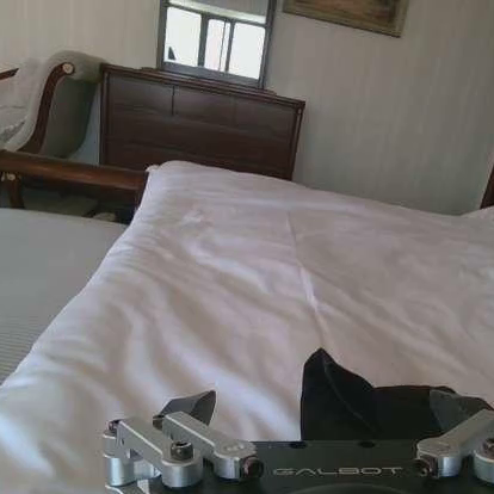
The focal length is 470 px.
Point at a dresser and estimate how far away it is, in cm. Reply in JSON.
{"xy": [161, 116], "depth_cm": 268.9}
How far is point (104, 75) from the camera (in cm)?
257.2
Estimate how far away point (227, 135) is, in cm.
278.0
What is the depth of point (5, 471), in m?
0.294
